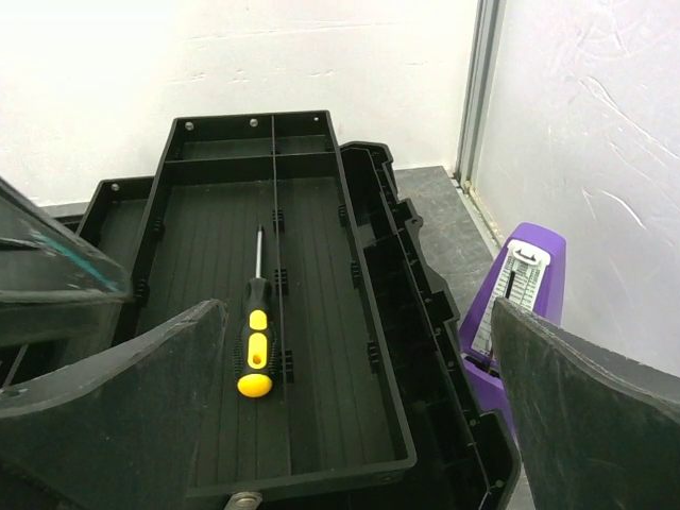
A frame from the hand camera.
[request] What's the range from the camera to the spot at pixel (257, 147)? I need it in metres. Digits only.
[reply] 0.466
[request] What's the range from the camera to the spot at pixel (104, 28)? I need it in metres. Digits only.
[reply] 0.614
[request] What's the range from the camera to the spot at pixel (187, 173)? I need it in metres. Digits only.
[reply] 0.405
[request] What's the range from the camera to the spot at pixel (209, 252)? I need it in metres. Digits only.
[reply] 0.346
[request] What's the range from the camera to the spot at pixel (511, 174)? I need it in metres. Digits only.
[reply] 0.646
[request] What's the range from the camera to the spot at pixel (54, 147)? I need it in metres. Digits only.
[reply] 0.707
